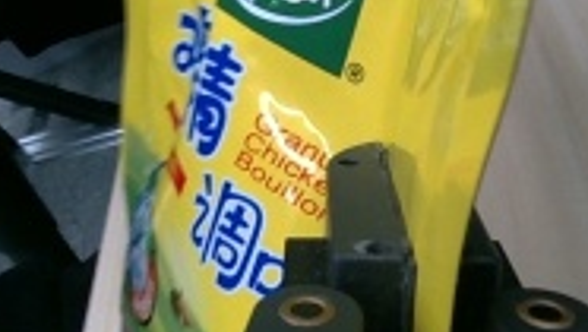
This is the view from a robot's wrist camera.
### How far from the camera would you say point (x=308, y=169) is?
Depth: 14.4 cm.

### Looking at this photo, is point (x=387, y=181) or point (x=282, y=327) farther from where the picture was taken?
point (x=387, y=181)

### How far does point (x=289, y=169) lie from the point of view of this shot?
14.8 cm from the camera.

